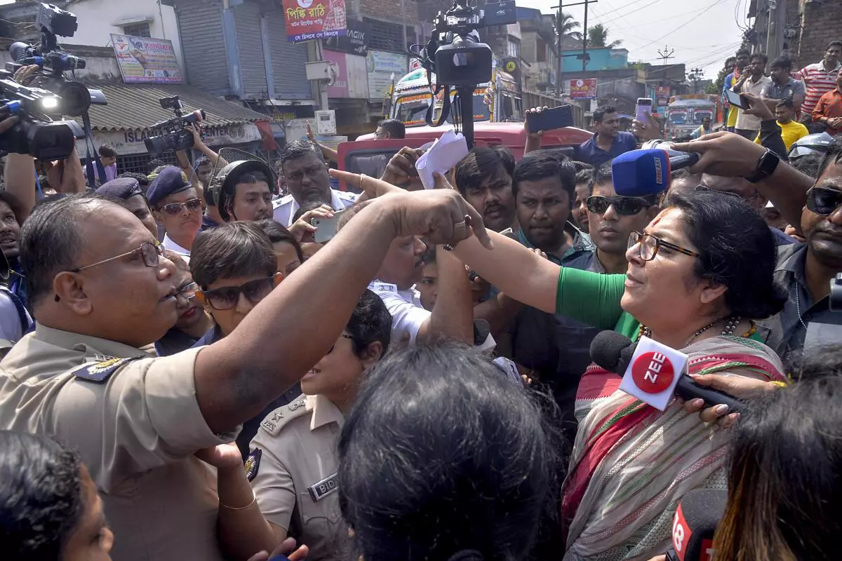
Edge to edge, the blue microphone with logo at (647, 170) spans 0.08 meters.
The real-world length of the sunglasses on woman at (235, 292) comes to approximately 0.14 meters.
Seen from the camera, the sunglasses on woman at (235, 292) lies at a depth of 1.62 meters.
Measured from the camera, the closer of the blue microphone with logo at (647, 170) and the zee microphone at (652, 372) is the zee microphone.
